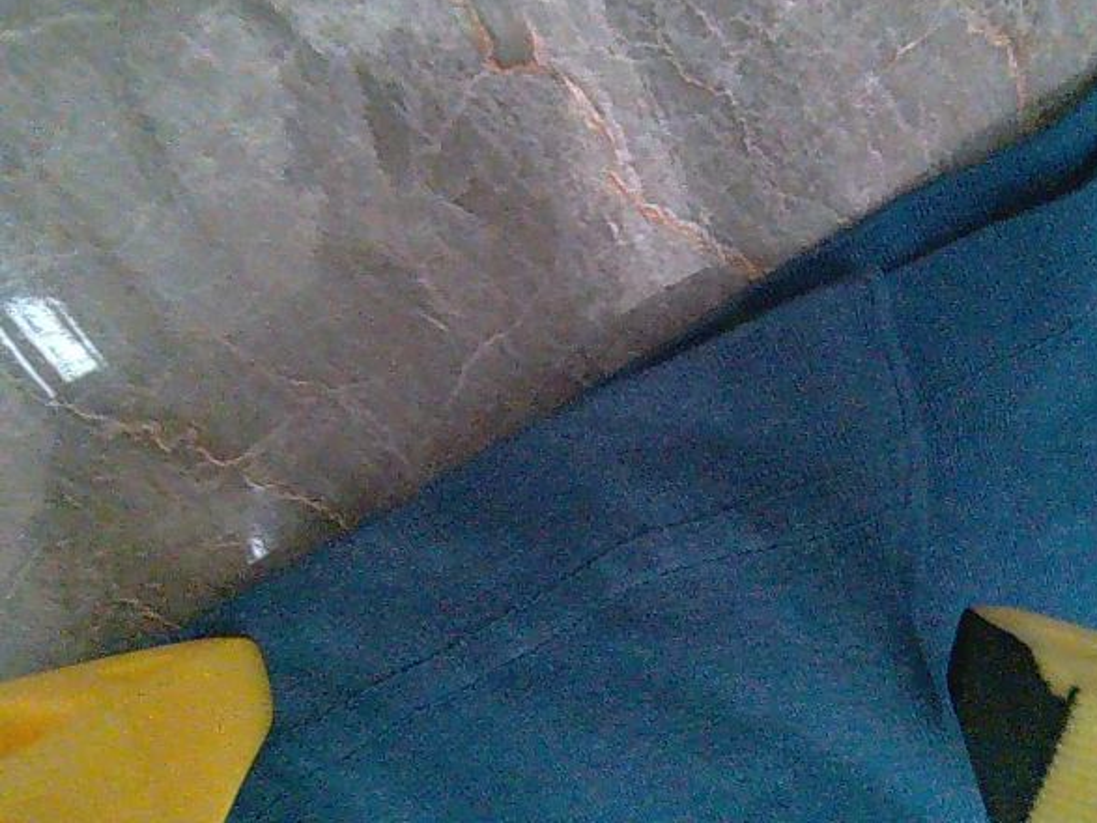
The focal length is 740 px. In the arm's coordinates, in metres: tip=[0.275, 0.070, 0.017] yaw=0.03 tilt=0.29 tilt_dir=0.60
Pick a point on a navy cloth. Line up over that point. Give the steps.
Navy cloth: at (750, 580)
Spot straight below the gripper: (598, 648)
Error right in the picture ≈ 0.018 m
Error up in the picture ≈ 0.009 m
Picture right, in the arm's axes = (cos(yaw), sin(yaw)) = (cos(0.03), sin(0.03)) = (1.000, 0.030)
Picture up, in the arm's axes = (-sin(yaw), cos(yaw)) = (-0.030, 1.000)
Move = error right × picture right + error up × picture up = 0.018 × (1.000, 0.030) + 0.009 × (-0.030, 1.000) = (0.018, 0.010) m
Target = tip + move = (0.275, 0.070) + (0.018, 0.010) = (0.293, 0.080) m
Length of the move = √(0.018² + 0.010²) = 0.021 m
Lined up before the move (within 0.02 m)? 0.021 ≥ 0.02, so no
